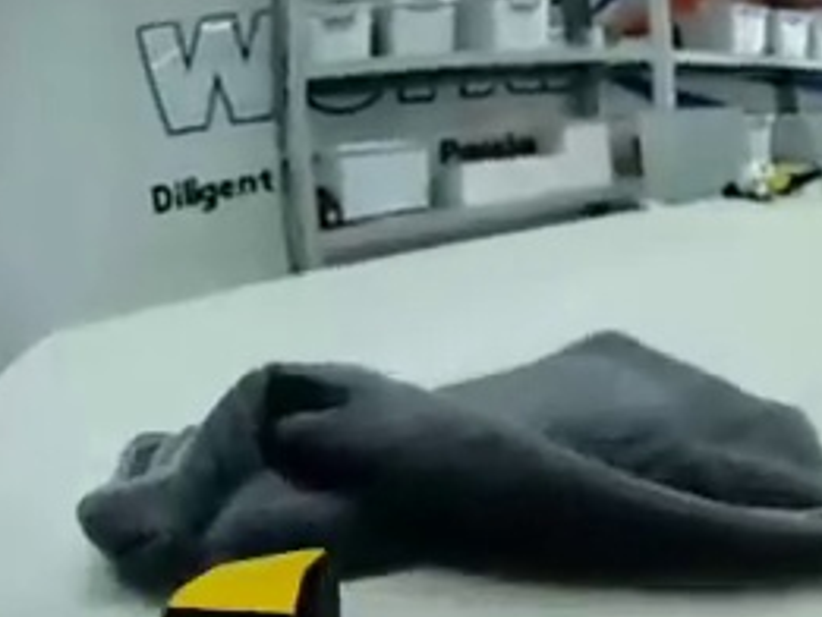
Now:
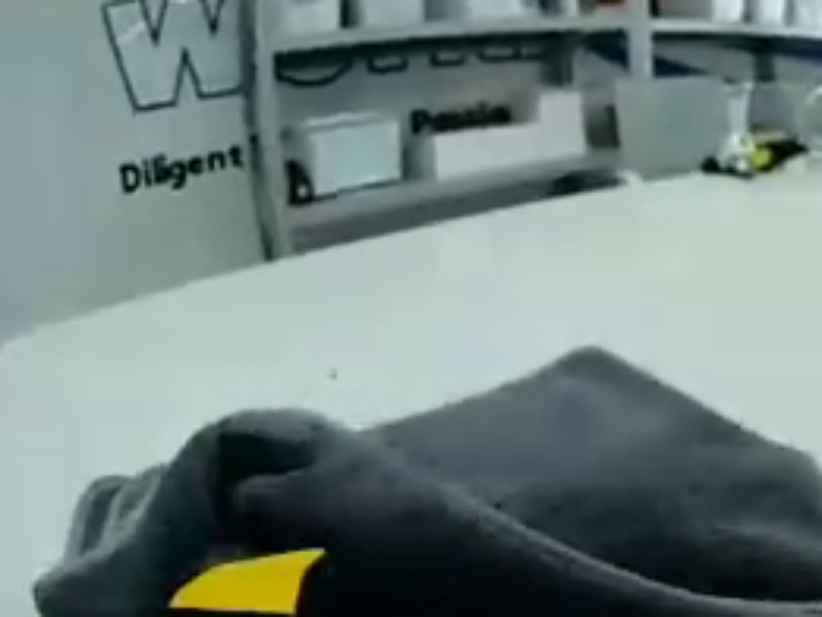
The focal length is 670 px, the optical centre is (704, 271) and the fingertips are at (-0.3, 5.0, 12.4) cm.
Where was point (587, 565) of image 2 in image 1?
[597, 470]
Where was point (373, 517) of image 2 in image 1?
[406, 443]
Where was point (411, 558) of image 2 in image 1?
[440, 483]
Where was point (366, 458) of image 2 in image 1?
[402, 400]
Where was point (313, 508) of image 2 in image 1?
[351, 438]
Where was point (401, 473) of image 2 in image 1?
[435, 411]
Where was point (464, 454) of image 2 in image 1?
[490, 408]
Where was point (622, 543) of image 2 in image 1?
[629, 462]
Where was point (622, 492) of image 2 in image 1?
[633, 426]
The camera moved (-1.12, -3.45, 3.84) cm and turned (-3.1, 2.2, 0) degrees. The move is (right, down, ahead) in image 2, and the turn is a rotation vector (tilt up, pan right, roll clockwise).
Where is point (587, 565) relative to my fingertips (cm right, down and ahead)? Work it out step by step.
Same point in image 1: (597, 470)
Lens distortion: too large to triangulate
Estimated depth ~ 20.1 cm
Right of the camera ~ -3.8 cm
Down from the camera ~ 9.6 cm
Offset = (right, down, depth) - fingertips = (-3.8, 9.6, 20.1) - (-0.3, 5.0, 12.4) = (-3.5, 4.6, 7.7) cm
If I closed now, would that point be between the fingertips? no
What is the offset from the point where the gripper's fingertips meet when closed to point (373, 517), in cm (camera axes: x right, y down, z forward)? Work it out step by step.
Same point in image 1: (406, 443)
Lens distortion: too large to triangulate
Estimated depth ~ 21.3 cm
Right of the camera ~ -12.2 cm
Down from the camera ~ 9.1 cm
Offset = (right, down, depth) - fingertips = (-12.2, 9.1, 21.3) - (-0.3, 5.0, 12.4) = (-11.9, 4.1, 8.9) cm
If I closed now, would that point be between the fingertips? no
